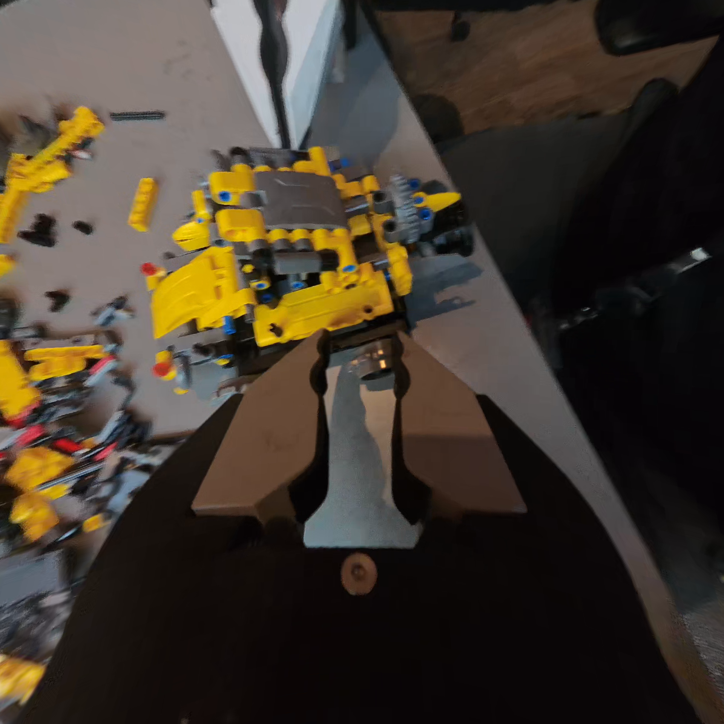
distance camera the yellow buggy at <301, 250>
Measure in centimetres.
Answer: 12.4 cm
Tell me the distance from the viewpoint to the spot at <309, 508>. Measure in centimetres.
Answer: 7.5 cm
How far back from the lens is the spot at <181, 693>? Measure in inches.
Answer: 1.5 in
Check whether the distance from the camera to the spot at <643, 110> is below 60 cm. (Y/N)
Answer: Y
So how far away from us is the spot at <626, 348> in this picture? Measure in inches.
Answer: 8.7 in
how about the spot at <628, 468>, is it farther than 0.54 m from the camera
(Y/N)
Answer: N
